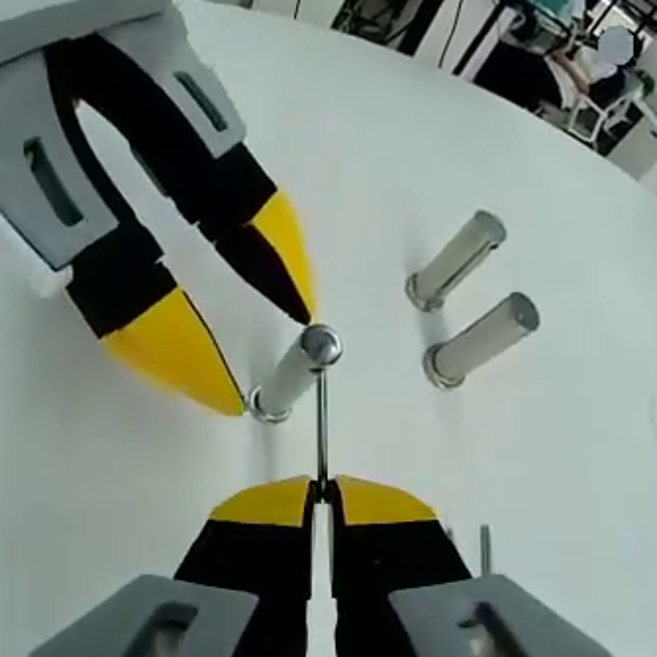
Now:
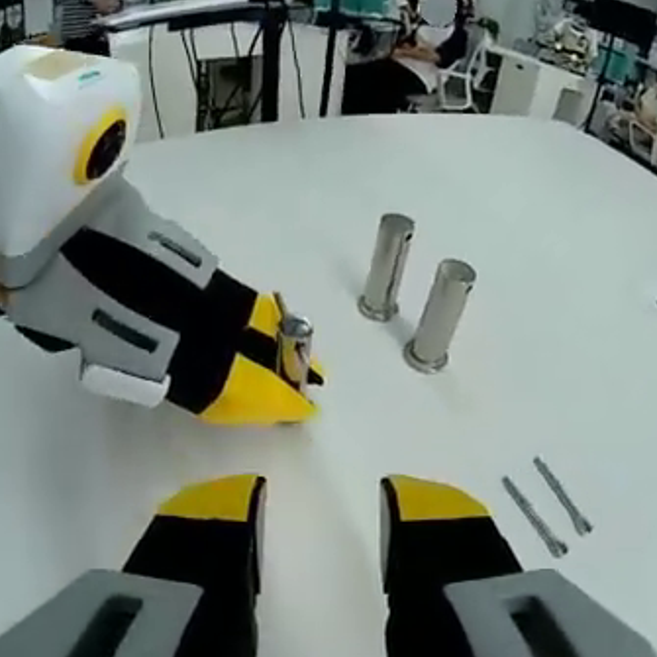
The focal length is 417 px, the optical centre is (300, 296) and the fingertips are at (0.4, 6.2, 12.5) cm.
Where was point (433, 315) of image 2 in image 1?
[476, 336]
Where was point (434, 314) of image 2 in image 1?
[476, 336]
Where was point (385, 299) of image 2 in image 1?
[436, 290]
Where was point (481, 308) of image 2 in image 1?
[521, 355]
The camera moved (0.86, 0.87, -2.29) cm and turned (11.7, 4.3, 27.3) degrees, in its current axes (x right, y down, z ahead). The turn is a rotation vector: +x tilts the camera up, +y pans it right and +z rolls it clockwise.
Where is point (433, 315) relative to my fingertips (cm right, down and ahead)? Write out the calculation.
In image 1: (476, 336)
Lens distortion: too large to triangulate
Depth ≈ 20.4 cm
Right of the camera ≈ 6.8 cm
Down from the camera ≈ 1.0 cm
From the fingertips = (right, down, depth) - fingertips = (6.8, 1.0, 20.4) - (0.4, 6.2, 12.5) = (6.4, -5.2, 7.9) cm
Between the fingers? no
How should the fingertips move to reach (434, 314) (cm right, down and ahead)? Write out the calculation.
In image 1: (476, 336)
Lens distortion: too large to triangulate
Depth ≈ 20.4 cm
Right of the camera ≈ 6.8 cm
Down from the camera ≈ 0.9 cm
From the fingertips = (right, down, depth) - fingertips = (6.8, 0.9, 20.4) - (0.4, 6.2, 12.5) = (6.4, -5.3, 7.9) cm
Between the fingers? no
